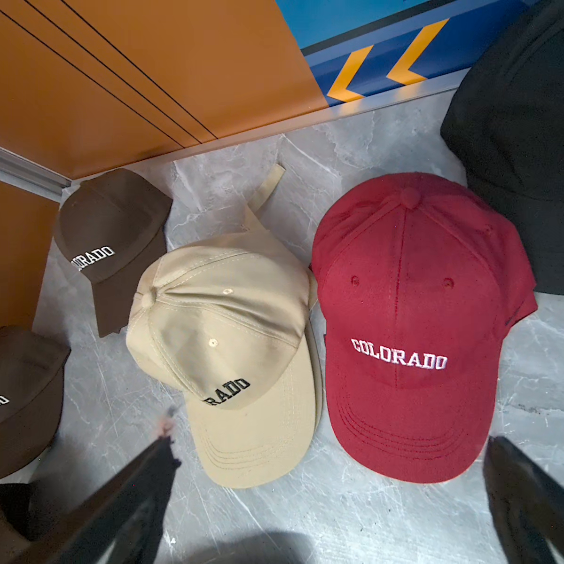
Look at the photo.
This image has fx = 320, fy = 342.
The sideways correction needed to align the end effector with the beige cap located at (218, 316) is eleven centimetres left.
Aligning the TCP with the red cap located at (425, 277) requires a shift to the right.
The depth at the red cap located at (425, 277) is twenty-three centimetres.
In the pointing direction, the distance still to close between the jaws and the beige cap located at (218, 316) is nineteen centimetres.
